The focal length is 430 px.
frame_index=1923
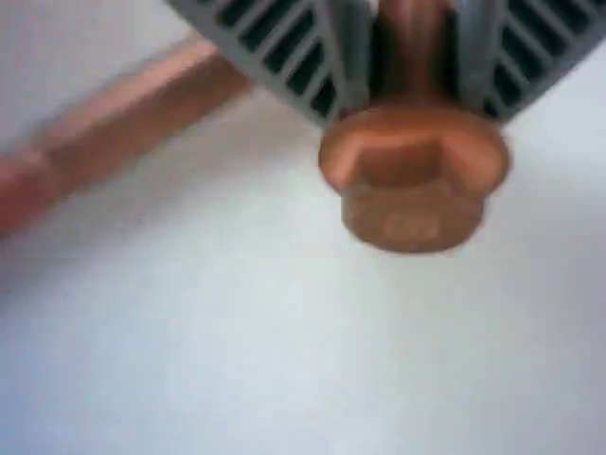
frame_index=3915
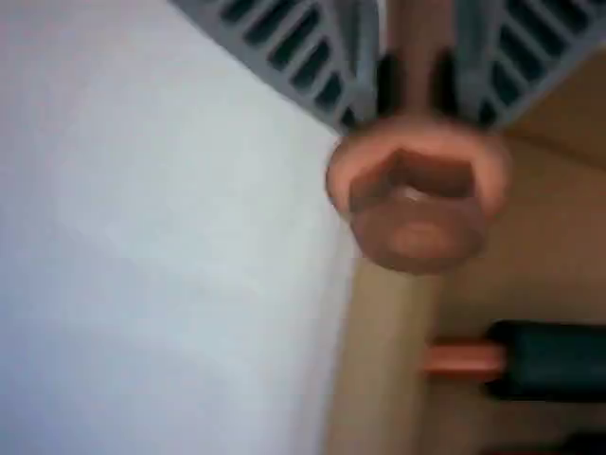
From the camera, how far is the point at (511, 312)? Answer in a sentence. It's 182 millimeters away.
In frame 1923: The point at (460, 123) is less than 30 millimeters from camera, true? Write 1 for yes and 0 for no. 0
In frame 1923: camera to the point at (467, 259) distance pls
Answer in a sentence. I'd say 133 millimeters.
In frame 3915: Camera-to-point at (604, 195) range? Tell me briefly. Roughly 163 millimeters.
